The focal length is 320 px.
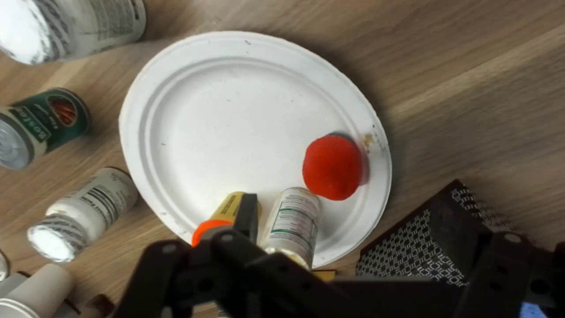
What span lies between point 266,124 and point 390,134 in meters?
0.094

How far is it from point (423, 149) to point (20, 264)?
52.5 cm

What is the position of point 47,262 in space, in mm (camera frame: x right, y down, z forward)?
(-309, 133, 424)

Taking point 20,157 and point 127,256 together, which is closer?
point 20,157

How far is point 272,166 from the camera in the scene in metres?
0.271

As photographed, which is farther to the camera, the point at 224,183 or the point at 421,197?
the point at 224,183

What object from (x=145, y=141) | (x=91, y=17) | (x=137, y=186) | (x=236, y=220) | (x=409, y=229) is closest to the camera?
(x=236, y=220)

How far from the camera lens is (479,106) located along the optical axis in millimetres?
215

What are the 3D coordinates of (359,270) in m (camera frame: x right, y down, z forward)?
(0.062, 0.091, 0.268)

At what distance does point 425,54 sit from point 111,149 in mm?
276

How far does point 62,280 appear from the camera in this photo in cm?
41.7

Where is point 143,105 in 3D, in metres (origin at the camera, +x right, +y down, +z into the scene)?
(-0.107, -0.042, 0.246)

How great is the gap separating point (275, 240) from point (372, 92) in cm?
12.2

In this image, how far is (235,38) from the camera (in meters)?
0.208

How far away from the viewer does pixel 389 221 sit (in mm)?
275

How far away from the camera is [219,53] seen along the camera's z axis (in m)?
0.219

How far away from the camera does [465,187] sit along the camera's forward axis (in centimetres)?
22.7

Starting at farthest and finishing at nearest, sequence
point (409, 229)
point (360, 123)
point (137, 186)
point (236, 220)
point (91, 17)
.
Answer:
point (137, 186), point (409, 229), point (360, 123), point (91, 17), point (236, 220)

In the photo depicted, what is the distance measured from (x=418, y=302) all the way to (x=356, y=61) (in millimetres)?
167

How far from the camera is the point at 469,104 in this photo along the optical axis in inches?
8.47

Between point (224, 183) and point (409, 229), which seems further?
point (224, 183)

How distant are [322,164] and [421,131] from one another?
0.077 meters

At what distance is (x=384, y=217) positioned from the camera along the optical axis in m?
0.275
